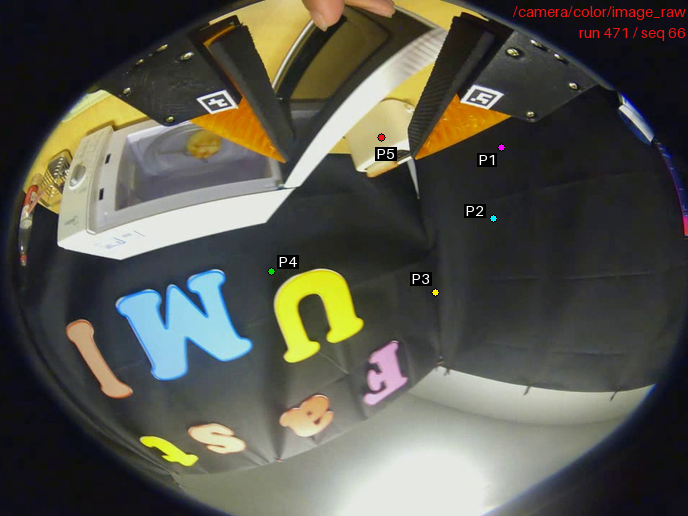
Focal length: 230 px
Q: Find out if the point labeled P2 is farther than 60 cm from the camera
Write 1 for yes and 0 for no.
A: 1
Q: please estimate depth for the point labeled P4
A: 66.1 cm
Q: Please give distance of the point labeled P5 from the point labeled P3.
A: 86.3 cm
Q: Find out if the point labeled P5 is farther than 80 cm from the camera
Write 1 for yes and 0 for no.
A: 0
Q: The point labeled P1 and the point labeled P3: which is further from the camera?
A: the point labeled P3
